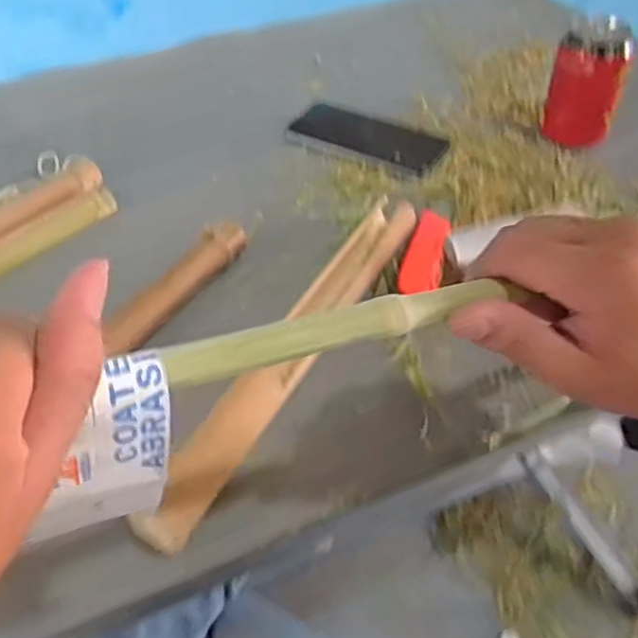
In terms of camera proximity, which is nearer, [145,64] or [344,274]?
[344,274]

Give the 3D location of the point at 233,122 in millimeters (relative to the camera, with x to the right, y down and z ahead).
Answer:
(-94, -215, 700)

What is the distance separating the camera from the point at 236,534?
0.405 metres

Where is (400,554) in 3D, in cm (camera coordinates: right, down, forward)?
(13.6, 39.3, 120.3)

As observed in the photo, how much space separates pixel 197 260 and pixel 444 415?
0.699 ft

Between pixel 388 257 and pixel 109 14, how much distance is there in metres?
0.963

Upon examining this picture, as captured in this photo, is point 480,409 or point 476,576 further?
point 476,576

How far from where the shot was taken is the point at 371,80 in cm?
78.2

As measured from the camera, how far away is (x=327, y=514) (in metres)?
0.406

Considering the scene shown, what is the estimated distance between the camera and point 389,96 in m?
0.761

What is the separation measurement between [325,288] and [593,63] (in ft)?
1.150

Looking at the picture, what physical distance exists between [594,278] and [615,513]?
1232mm

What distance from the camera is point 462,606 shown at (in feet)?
3.872

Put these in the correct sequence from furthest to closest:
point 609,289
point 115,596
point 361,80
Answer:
point 361,80 > point 115,596 > point 609,289

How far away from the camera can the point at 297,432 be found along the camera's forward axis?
44.9cm

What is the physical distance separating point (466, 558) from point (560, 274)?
1.117 m

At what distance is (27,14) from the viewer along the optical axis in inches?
43.46

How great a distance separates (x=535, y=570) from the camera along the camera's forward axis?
1.290 metres

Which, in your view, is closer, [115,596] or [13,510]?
[13,510]

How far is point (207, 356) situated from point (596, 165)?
0.518 metres

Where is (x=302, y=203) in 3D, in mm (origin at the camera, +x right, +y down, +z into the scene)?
(-16, -109, 608)

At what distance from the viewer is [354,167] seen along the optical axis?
0.642m

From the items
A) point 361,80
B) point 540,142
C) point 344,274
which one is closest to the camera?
point 344,274
